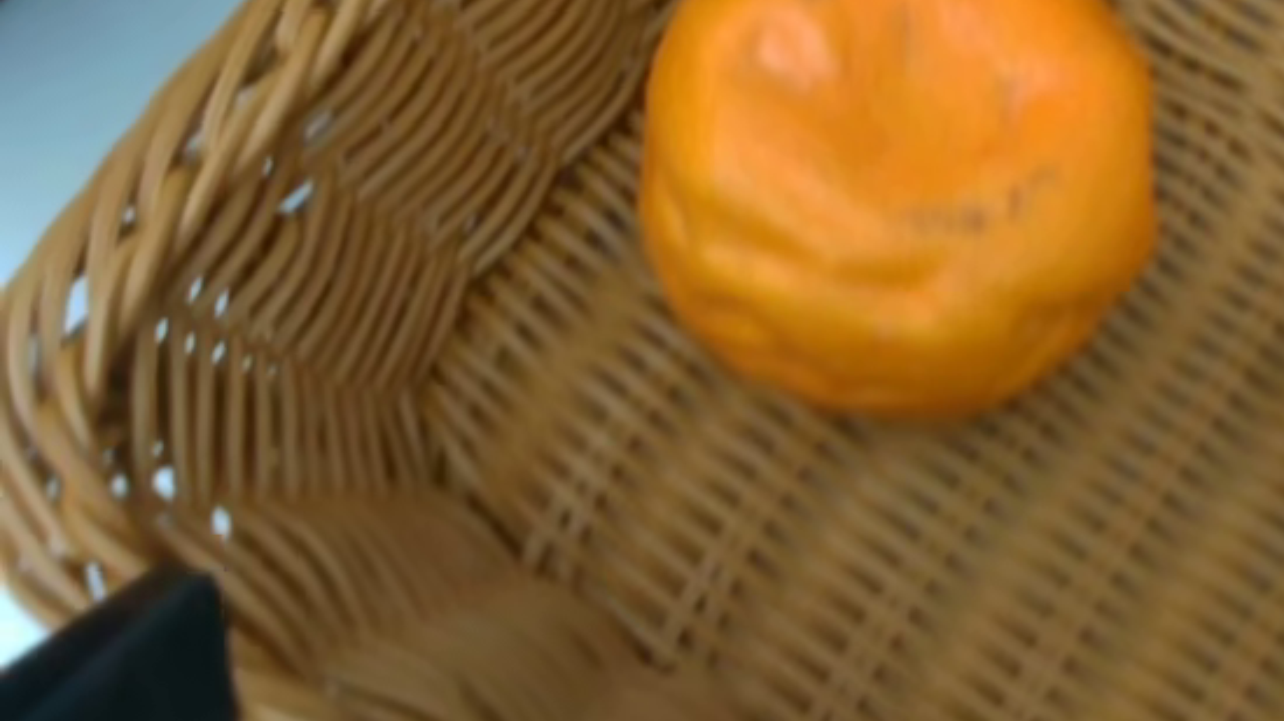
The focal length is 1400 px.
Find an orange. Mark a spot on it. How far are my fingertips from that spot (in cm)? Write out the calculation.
Where the fingertips would meet: pixel (802, 645), depth ~ 12.0 cm
Orange: pixel (899, 157), depth ~ 16.9 cm
Forward = object depth - fingertip depth = 16.9 - 12.0 = 4.9 cm
Right of the fingertips ~ 1.4 cm
Down from the fingertips ~ -4.6 cm
Distance = sqrt(forward**2 + right**2 + down**2) = sqrt(4.9**2 + 1.4**2 + (-4.6)**2) = 6.9 cm
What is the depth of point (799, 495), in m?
0.211
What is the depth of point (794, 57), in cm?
17.2
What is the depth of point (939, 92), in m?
0.171
